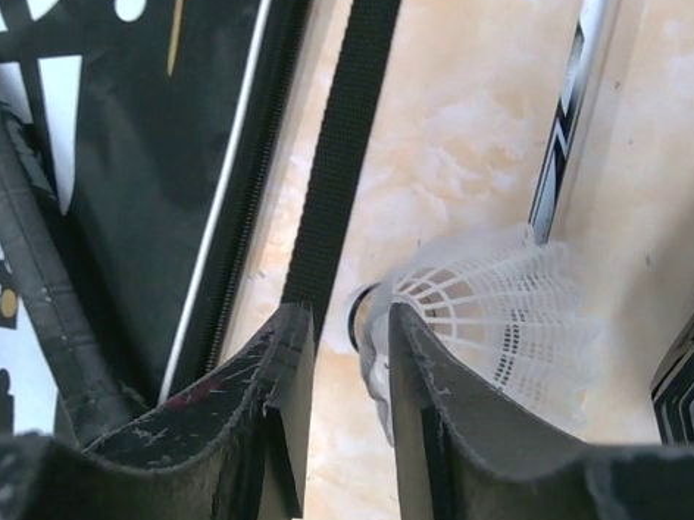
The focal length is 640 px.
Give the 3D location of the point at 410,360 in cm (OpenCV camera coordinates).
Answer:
(1.1, 1.7, 10.8)

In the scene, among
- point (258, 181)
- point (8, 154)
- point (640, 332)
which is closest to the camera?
point (640, 332)

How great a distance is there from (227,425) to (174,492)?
1.47 inches

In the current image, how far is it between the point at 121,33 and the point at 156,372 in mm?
136

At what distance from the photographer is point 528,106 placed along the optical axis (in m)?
0.200

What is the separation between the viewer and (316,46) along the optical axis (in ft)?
0.748

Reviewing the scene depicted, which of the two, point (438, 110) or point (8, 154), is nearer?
point (438, 110)

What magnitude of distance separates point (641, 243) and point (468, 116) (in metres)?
0.067

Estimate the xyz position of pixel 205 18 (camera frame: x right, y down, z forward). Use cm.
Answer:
(-5.3, -9.1, 23.5)

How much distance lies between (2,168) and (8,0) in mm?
83

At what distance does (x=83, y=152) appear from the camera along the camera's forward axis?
0.261m

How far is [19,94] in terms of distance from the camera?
0.906 feet

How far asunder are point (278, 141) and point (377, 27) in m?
0.054

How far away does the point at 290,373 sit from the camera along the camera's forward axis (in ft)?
0.340

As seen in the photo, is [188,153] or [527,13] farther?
[188,153]

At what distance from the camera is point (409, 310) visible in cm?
13.6

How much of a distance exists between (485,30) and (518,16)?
1.1 cm

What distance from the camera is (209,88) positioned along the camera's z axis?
23.4cm

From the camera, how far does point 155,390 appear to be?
0.241m

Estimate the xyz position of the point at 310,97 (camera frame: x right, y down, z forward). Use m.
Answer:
(-0.013, -0.059, 0.230)

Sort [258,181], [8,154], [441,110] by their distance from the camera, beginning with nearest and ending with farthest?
1. [441,110]
2. [258,181]
3. [8,154]

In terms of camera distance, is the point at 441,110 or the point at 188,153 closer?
the point at 441,110

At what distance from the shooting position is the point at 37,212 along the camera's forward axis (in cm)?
24.9
